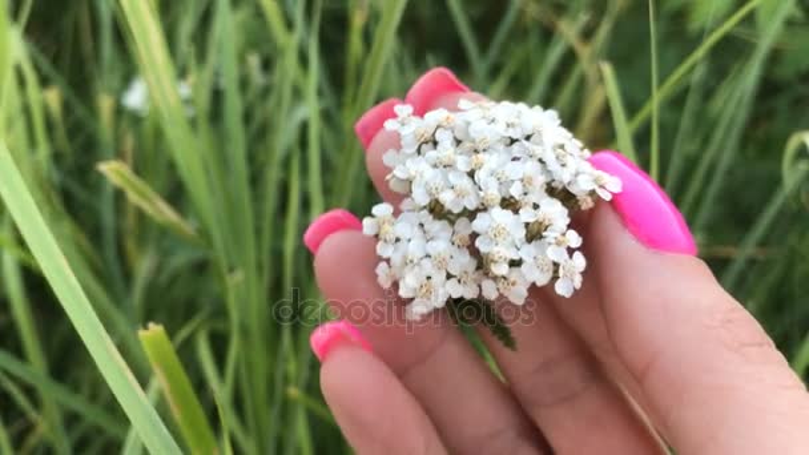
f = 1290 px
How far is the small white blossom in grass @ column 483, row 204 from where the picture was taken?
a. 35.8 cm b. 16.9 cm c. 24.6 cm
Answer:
c.
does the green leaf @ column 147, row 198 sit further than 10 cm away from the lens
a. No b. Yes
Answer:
b.
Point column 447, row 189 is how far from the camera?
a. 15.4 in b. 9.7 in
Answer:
b.
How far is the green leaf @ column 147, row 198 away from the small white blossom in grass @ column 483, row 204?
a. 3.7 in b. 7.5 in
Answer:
a.
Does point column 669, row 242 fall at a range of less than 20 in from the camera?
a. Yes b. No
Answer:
a.
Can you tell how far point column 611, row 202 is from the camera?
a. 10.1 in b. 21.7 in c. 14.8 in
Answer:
a.
